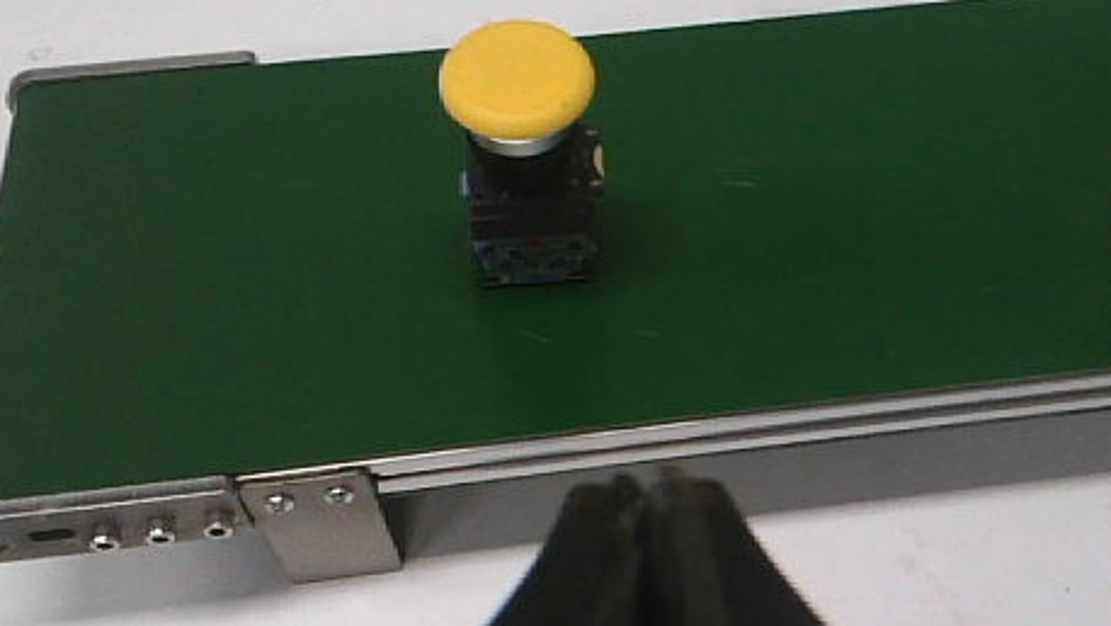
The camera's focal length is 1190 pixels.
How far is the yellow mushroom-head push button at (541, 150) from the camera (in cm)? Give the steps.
Real size: about 3.5 cm
Edge pixels: (466, 156), (599, 146)
Size in pixels = sqrt((599 - 466)^2 + (156 - 146)^2) = 133 px
Depth = focal length * real size / size in pixels = 1190 * 3.5 / 133 = 31.3 cm
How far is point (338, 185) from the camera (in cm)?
36.6
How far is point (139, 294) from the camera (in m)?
0.342
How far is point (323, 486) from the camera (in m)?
0.316
